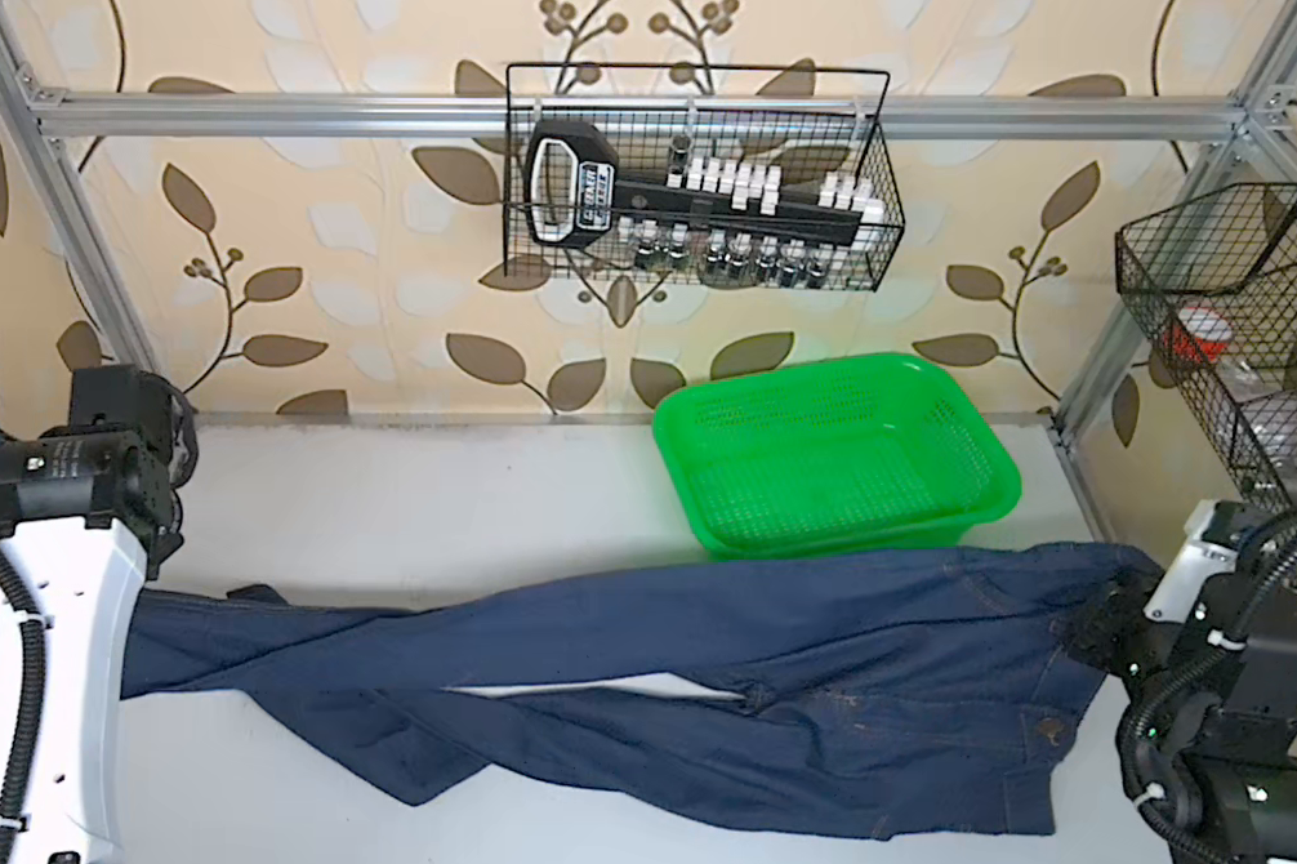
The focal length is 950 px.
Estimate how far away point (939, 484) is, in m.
1.151
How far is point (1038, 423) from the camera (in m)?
1.246
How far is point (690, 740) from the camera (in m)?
0.910
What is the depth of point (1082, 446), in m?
1.269
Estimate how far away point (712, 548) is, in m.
1.003
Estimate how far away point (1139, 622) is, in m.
0.652
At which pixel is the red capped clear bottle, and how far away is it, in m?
(1269, 419), 0.815 m
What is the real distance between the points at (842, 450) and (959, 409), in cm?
14.5
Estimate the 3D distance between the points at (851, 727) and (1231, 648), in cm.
36.0
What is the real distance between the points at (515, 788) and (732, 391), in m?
0.538
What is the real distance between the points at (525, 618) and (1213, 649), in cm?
50.5
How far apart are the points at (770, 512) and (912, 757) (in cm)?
36.9
